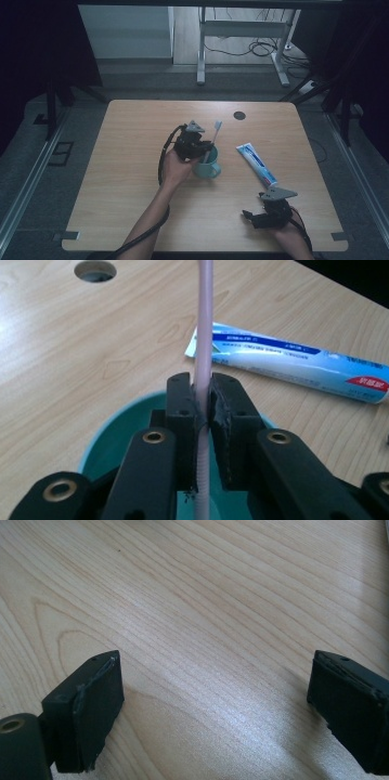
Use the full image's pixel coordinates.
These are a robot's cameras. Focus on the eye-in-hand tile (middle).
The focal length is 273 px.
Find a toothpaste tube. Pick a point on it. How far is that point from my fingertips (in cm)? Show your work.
Where the fingertips would meet: pixel (207, 405), depth ~ 11.2 cm
Toothpaste tube: pixel (299, 363), depth ~ 25.0 cm
Forward = object depth - fingertip depth = 25.0 - 11.2 = 13.8 cm
Right of the fingertips ~ 9.7 cm
Down from the fingertips ~ -3.6 cm
Straight-line distance = sqrt(forward**2 + right**2 + down**2) = sqrt(13.8**2 + 9.7**2 + (-3.6)**2) = 17.2 cm
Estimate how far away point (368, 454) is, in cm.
23.6
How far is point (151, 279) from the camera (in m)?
0.334
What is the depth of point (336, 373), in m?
0.247
